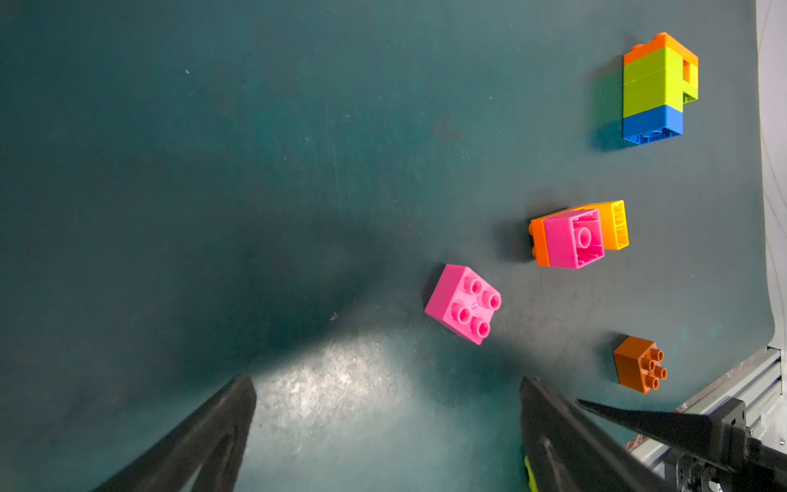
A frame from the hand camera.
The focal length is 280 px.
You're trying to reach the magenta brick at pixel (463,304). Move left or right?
right

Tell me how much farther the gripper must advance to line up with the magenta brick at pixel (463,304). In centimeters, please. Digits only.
5.7

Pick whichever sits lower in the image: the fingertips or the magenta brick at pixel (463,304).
the fingertips

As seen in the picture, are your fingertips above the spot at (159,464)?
yes

